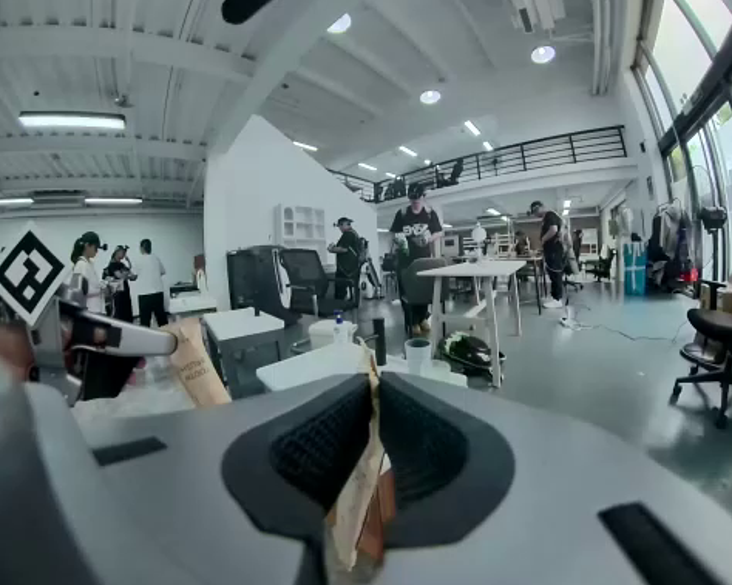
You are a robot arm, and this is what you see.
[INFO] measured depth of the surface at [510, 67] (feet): 10.9
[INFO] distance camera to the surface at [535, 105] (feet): 11.7
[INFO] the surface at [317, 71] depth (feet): 14.0
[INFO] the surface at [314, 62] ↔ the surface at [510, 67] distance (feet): 15.4
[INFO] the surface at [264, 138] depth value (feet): 11.1
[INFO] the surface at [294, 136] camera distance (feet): 22.0
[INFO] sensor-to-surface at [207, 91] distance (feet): 5.1
